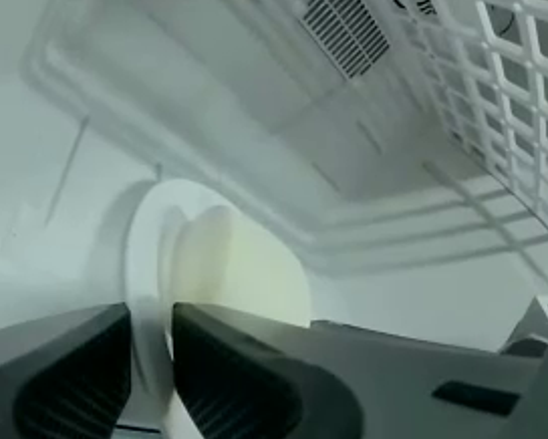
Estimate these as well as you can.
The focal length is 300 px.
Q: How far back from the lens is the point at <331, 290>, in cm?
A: Approximately 33.5 centimetres.
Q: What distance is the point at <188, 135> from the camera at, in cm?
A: 23.7 centimetres.
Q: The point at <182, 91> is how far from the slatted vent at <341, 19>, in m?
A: That's roughly 0.140 metres.
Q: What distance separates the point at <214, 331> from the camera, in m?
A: About 0.094 metres.
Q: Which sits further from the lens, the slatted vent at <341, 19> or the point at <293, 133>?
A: Probably the point at <293, 133>.
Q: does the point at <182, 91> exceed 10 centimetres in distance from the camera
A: yes
